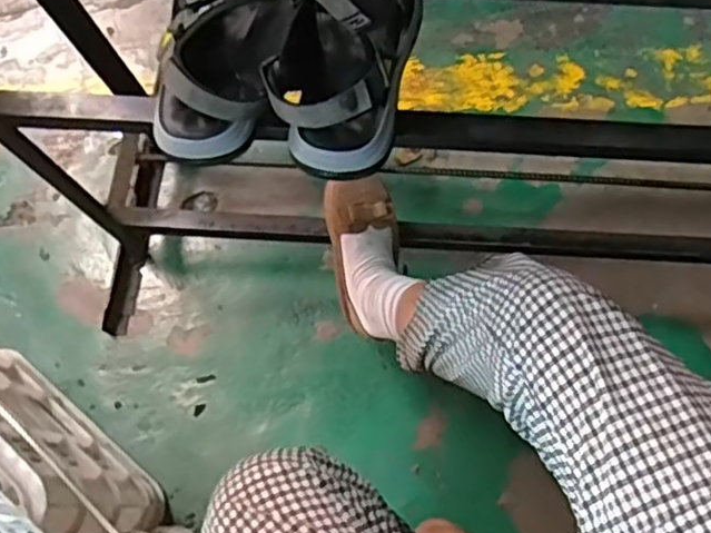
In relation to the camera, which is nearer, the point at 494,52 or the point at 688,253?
the point at 688,253

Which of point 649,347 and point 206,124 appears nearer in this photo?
point 649,347

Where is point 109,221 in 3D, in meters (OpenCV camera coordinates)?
(-0.323, -0.061, 0.998)

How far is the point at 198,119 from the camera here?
65.1 cm

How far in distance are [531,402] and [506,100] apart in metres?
0.71

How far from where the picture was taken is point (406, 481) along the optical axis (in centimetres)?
96.8

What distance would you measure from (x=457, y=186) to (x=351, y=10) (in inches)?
20.28

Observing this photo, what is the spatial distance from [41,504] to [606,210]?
798 mm

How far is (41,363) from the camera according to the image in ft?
3.48

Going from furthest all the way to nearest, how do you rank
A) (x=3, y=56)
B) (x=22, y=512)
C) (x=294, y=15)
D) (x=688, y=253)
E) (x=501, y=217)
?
1. (x=3, y=56)
2. (x=501, y=217)
3. (x=688, y=253)
4. (x=22, y=512)
5. (x=294, y=15)

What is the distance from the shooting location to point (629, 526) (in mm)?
454

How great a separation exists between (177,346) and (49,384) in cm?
17.2

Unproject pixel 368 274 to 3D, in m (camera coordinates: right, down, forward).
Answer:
(0.017, 0.009, 0.885)

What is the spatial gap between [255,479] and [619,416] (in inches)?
10.10

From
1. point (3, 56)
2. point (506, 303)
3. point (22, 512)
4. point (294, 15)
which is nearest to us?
point (506, 303)

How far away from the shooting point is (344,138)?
2.041 feet

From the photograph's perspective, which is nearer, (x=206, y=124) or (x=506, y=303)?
(x=506, y=303)

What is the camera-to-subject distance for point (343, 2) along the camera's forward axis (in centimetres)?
60.5

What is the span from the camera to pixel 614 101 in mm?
1109

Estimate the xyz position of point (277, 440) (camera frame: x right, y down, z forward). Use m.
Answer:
(-0.101, 0.229, 1.005)

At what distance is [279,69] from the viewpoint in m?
0.61

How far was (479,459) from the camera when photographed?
3.189ft

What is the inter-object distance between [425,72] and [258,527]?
0.82m
